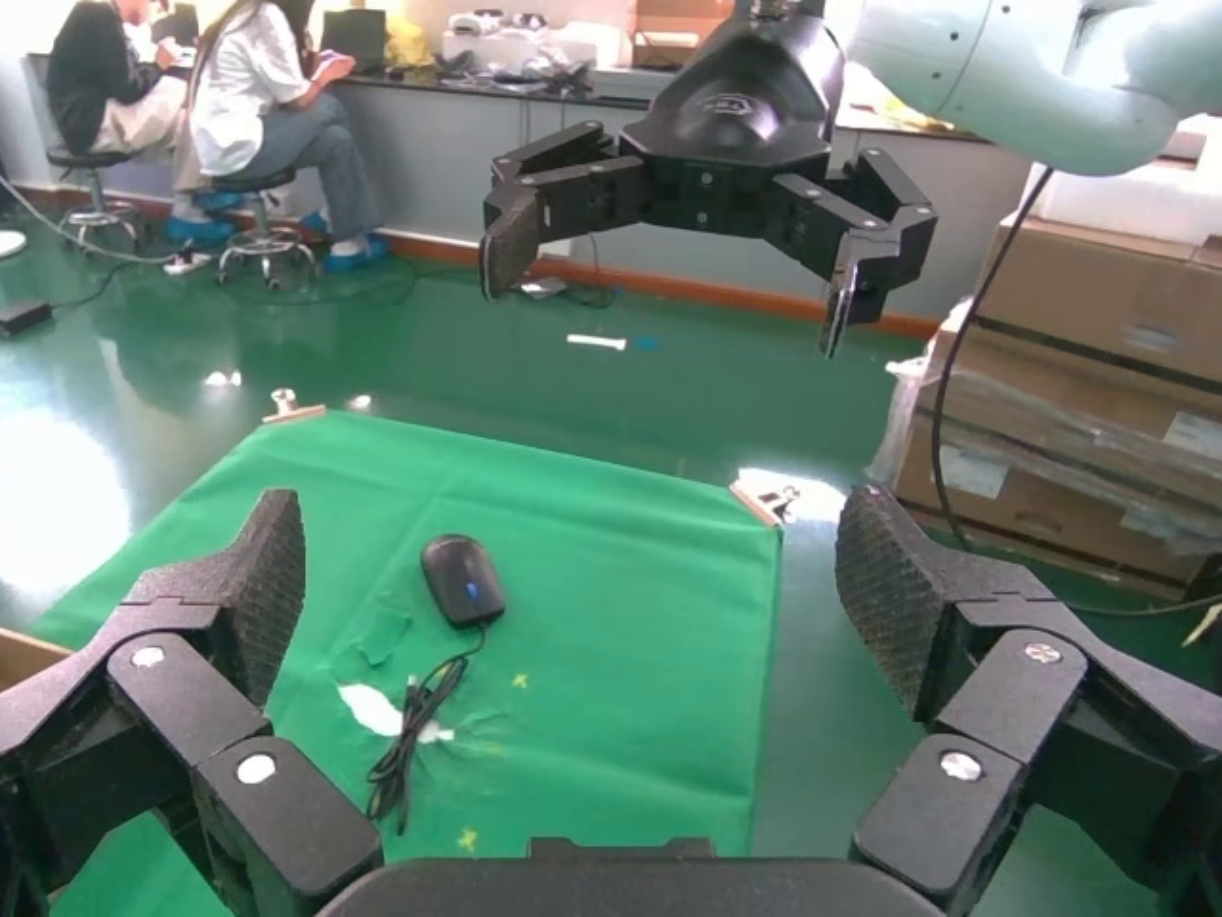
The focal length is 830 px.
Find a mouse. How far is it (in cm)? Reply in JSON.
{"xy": [464, 579], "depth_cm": 69.8}
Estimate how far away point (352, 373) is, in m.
2.453
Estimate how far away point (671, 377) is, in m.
2.513
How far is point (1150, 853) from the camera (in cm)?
9.7
